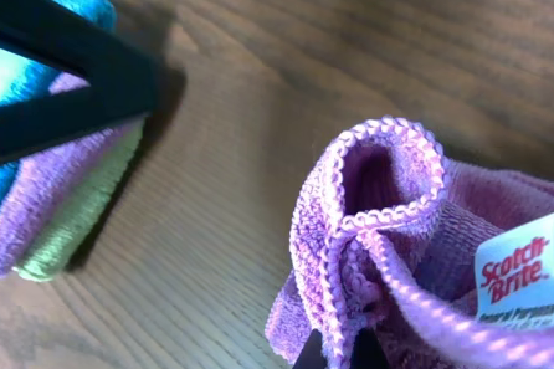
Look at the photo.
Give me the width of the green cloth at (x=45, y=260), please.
2.0 centimetres

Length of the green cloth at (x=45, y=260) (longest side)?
11.0 centimetres

